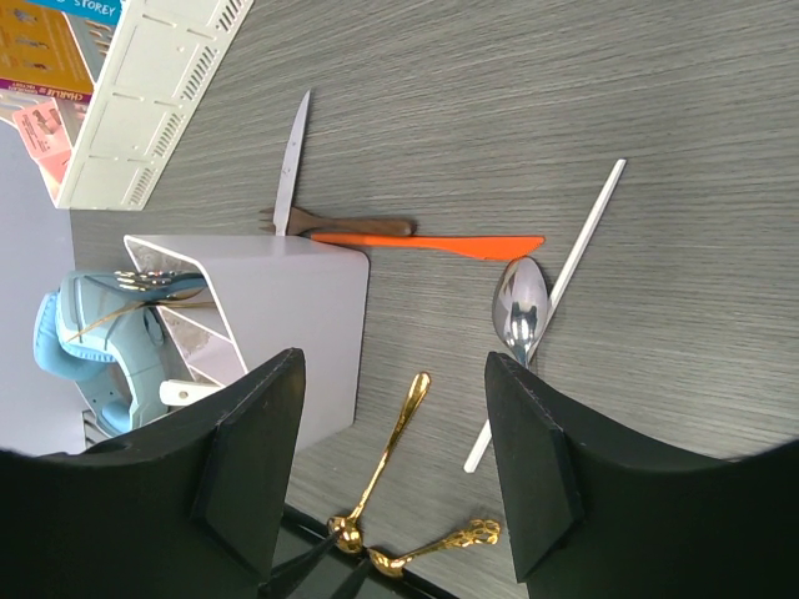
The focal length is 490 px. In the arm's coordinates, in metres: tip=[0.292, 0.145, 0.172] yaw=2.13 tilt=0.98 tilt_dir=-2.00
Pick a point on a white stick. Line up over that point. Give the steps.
White stick: at (592, 221)
Where the gripper would land: (575, 308)
Offset right in the image ≈ 0.009 m
Offset up in the image ≈ 0.048 m
Image right, in the arm's axes = (cos(yaw), sin(yaw)) = (cos(2.13), sin(2.13)) = (-0.531, 0.848)
Image up, in the arm's axes = (-sin(yaw), cos(yaw)) = (-0.848, -0.531)
Move = offset right · image right + offset up · image up = 0.009 · (-0.531, 0.848) + 0.048 · (-0.848, -0.531) = (-0.045, -0.018) m
Goal = tip + move = (0.292, 0.145) + (-0.045, -0.018) = (0.247, 0.127) m
Distance to move = √((-0.045)² + (-0.018)²) = 0.048 m
Lined up before the move (within 0.02 m)? 0.048 ≥ 0.02, so no
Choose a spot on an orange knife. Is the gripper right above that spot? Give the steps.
Orange knife: at (481, 248)
Where the gripper would land: (575, 308)
Offset right in the image ≈ -0.059 m
Offset up in the image ≈ 0.032 m
Image right, in the arm's axes = (cos(yaw), sin(yaw)) = (cos(2.13), sin(2.13)) = (-0.531, 0.848)
Image up, in the arm's axes = (-sin(yaw), cos(yaw)) = (-0.848, -0.531)
Move = offset right · image right + offset up · image up = -0.059 · (-0.531, 0.848) + 0.032 · (-0.848, -0.531) = (0.004, -0.067) m
Goal = tip + move = (0.292, 0.145) + (0.004, -0.067) = (0.296, 0.078) m
Distance to move = √(0.004² + (-0.067)²) = 0.067 m
Lined up (within 0.02 m)? 0.067 ≥ 0.02, so no
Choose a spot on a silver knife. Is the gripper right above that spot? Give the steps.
Silver knife: at (290, 169)
Where the gripper would land: (575, 308)
Offset right in the image ≈ -0.231 m
Offset up in the image ≈ 0.095 m
Image right, in the arm's axes = (cos(yaw), sin(yaw)) = (cos(2.13), sin(2.13)) = (-0.531, 0.848)
Image up, in the arm's axes = (-sin(yaw), cos(yaw)) = (-0.848, -0.531)
Move = offset right · image right + offset up · image up = -0.231 · (-0.531, 0.848) + 0.095 · (-0.848, -0.531) = (0.042, -0.246) m
Goal = tip + move = (0.292, 0.145) + (0.042, -0.246) = (0.334, -0.101) m
Distance to move = √(0.042² + (-0.246)²) = 0.250 m
Lined up (within 0.02 m)? 0.250 ≥ 0.02, so no
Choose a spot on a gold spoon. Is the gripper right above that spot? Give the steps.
Gold spoon: at (483, 530)
Where the gripper would land: (575, 308)
Offset right in the image ≈ -0.054 m
Offset up in the image ≈ -0.153 m
Image right, in the arm's axes = (cos(yaw), sin(yaw)) = (cos(2.13), sin(2.13)) = (-0.531, 0.848)
Image up, in the arm's axes = (-sin(yaw), cos(yaw)) = (-0.848, -0.531)
Move = offset right · image right + offset up · image up = -0.054 · (-0.531, 0.848) + (-0.153) · (-0.848, -0.531) = (0.158, 0.035) m
Goal = tip + move = (0.292, 0.145) + (0.158, 0.035) = (0.450, 0.180) m
Distance to move = √(0.158² + 0.035²) = 0.162 m
Lined up (within 0.02 m)? 0.162 ≥ 0.02, so no
